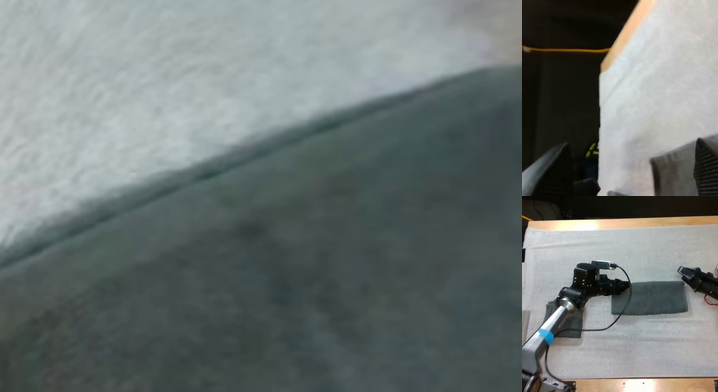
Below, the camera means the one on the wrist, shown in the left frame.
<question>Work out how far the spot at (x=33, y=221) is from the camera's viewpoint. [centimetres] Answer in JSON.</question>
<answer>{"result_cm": 22.2}</answer>
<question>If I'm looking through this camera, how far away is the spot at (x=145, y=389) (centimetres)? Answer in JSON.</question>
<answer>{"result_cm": 21.7}</answer>
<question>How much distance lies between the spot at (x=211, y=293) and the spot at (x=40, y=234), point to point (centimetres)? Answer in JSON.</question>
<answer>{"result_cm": 4.1}</answer>
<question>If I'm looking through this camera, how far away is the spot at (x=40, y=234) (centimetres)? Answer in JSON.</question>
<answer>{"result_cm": 22.2}</answer>
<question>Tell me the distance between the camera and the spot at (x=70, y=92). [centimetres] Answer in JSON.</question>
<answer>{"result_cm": 24.0}</answer>
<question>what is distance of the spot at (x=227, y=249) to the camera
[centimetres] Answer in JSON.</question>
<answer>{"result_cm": 24.1}</answer>
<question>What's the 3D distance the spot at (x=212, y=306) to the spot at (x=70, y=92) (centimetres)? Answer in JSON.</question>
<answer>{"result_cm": 6.1}</answer>
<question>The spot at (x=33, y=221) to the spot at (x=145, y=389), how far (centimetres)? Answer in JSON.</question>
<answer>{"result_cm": 4.4}</answer>
